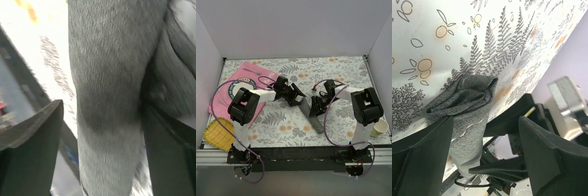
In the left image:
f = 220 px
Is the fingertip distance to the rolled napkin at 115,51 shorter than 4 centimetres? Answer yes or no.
no
